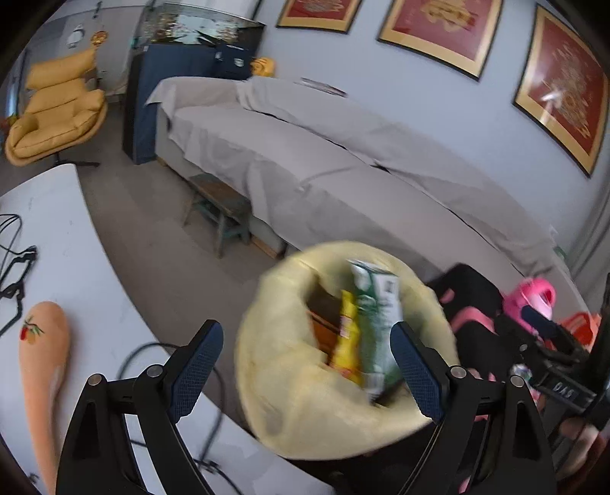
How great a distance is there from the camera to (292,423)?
5.56 inches

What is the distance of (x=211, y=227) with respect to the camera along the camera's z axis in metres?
1.018

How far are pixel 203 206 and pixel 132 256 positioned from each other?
390 mm

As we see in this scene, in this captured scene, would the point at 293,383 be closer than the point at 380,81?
Yes

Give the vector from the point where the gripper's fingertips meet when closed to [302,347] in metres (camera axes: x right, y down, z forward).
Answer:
(-0.002, 0.032, 0.036)

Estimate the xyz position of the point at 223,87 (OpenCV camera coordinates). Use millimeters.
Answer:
(-561, -1160, 1213)

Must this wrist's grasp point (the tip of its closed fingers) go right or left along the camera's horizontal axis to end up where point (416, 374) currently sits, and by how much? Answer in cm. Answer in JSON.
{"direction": "right", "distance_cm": 4.5}

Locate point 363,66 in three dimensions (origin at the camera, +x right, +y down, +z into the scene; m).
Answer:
(0.373, -1.246, 1.111)

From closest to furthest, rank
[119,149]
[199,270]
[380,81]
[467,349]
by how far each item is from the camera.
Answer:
[467,349], [199,270], [380,81], [119,149]

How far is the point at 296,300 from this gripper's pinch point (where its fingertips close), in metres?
0.073

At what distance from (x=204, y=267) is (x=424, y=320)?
805 mm

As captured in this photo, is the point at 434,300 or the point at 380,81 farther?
the point at 380,81

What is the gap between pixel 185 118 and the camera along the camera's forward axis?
0.969 metres

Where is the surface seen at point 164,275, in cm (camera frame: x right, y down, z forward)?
(-53.2, 6.6, 76.8)

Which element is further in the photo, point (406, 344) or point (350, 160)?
point (350, 160)

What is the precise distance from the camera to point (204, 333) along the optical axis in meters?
0.093

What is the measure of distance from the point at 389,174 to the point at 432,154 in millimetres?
255

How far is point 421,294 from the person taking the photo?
284 mm

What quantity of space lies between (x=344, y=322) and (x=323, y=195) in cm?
53.2

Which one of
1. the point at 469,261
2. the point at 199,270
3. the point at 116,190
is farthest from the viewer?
the point at 116,190

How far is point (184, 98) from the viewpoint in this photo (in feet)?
3.408

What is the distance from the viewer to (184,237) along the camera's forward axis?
0.929 meters

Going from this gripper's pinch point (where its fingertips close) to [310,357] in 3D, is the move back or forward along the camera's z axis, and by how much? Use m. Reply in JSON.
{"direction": "forward", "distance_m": 0.030}

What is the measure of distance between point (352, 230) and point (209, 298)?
21.14 inches

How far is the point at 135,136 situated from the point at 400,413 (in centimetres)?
185.4

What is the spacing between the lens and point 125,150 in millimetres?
1301

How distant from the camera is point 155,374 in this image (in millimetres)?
64
